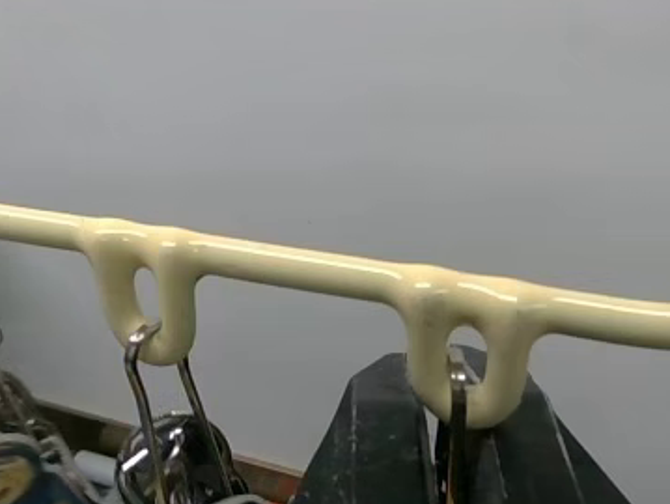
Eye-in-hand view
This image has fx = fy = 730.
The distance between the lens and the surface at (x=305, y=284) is 9 cm.
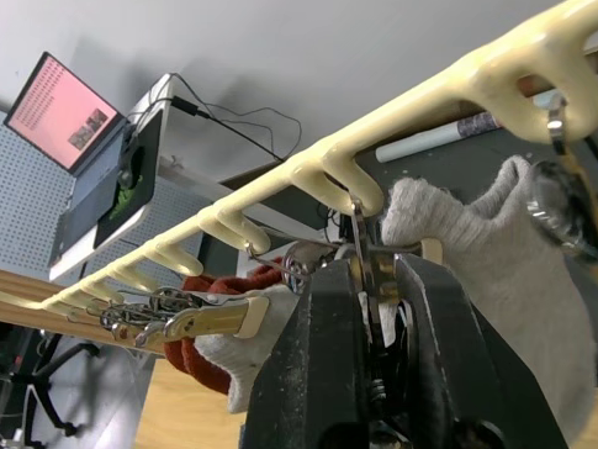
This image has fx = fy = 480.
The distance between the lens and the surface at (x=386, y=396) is 8 cm.
